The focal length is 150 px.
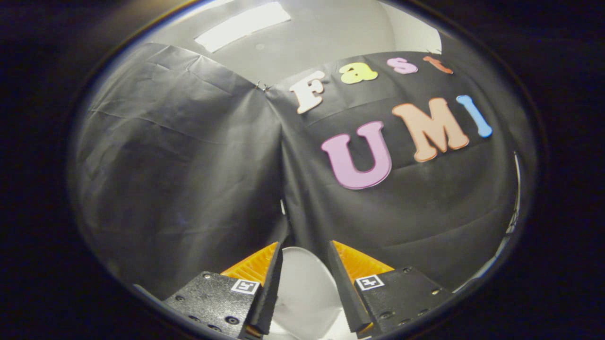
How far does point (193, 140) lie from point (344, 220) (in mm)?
712

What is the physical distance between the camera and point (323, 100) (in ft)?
2.533

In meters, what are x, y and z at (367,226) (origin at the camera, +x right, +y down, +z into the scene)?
(0.234, 0.236, 0.527)

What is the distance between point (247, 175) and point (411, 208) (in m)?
0.655

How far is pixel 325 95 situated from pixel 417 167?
0.659 metres

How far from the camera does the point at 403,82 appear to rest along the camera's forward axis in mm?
548

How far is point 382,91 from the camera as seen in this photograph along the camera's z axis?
1.983ft

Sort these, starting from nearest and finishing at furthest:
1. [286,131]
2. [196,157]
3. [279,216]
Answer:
1. [196,157]
2. [279,216]
3. [286,131]

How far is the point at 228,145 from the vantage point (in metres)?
0.573

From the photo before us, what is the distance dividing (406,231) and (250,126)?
2.985 feet

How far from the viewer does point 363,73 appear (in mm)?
672

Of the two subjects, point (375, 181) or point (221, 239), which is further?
point (375, 181)

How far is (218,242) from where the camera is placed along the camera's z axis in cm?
35.7

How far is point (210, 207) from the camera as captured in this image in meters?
0.402

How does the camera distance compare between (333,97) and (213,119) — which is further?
(333,97)

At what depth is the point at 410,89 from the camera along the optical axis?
0.526 m

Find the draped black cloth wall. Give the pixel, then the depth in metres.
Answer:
[189, 155], 0.428 metres

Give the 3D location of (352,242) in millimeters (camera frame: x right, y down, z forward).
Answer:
(183, 320, 534)
